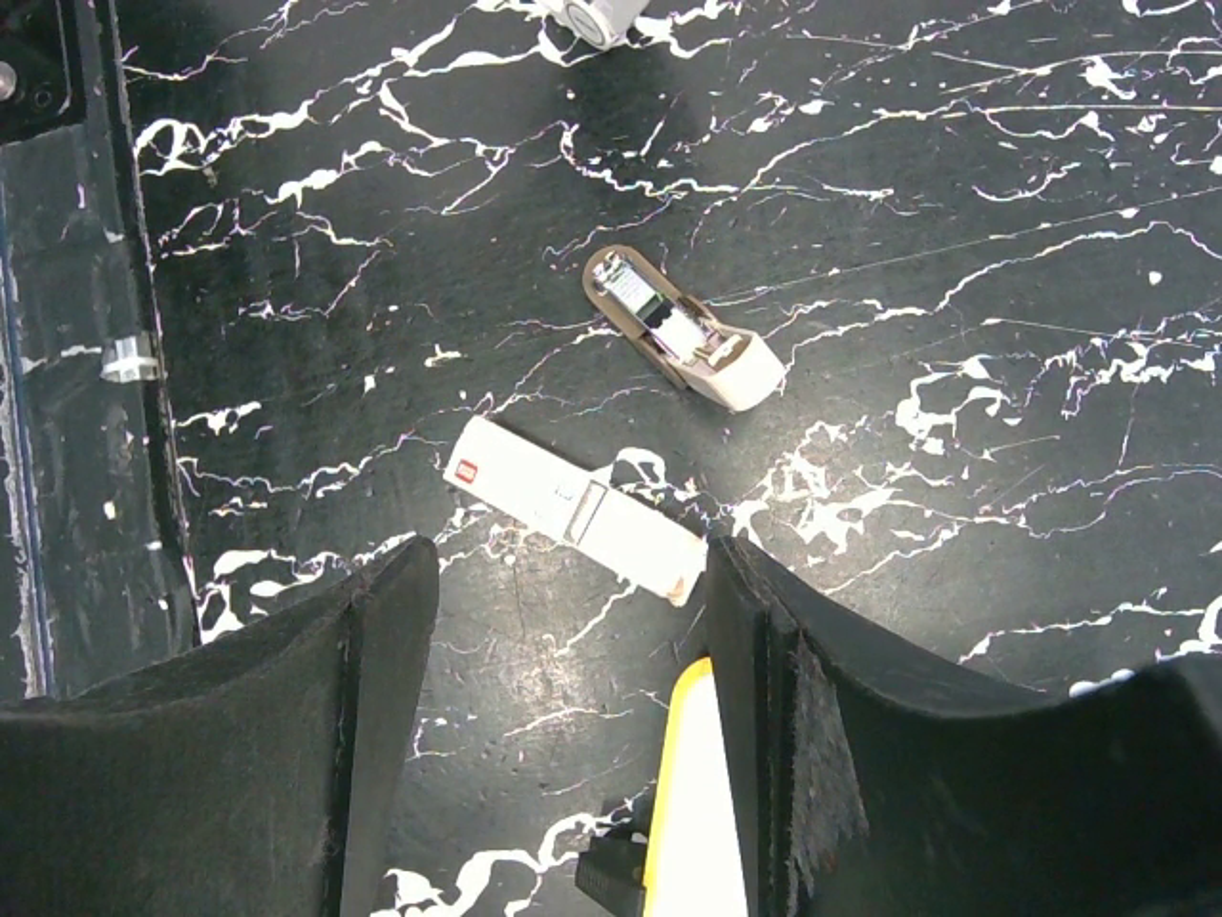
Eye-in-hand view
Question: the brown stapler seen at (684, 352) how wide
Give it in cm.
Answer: 2.8 cm

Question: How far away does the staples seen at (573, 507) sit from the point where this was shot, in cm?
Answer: 28.9 cm

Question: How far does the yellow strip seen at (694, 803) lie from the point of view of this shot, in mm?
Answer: 260 mm

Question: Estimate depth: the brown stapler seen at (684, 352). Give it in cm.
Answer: 28.4 cm

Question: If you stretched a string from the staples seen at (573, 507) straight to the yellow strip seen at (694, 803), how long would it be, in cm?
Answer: 11.4 cm

